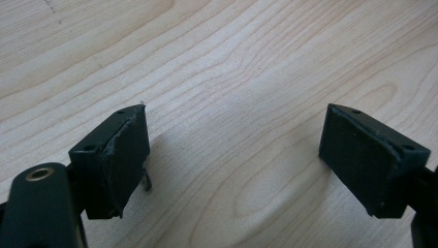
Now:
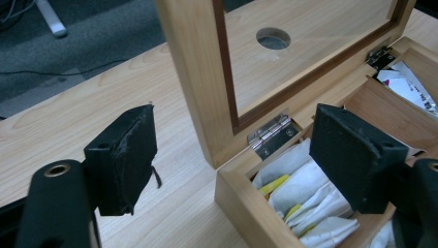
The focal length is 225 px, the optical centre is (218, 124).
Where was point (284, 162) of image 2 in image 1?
out of view
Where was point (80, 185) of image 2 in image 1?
on the gripper
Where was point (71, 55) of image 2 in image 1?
out of view
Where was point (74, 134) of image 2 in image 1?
out of view
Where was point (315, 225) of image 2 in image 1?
out of view
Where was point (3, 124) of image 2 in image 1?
out of view
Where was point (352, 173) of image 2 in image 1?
on the gripper
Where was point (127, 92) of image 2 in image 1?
out of view
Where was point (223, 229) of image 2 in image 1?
out of view
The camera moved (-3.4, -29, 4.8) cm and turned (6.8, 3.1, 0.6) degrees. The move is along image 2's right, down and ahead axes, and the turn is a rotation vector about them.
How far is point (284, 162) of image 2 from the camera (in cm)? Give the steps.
Same point in image 1: out of view, so can't triangulate
Depth: about 16.6 cm
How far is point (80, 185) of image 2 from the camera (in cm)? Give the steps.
Same point in image 1: it moves with the camera, so can't triangulate
Depth: about 5.5 cm
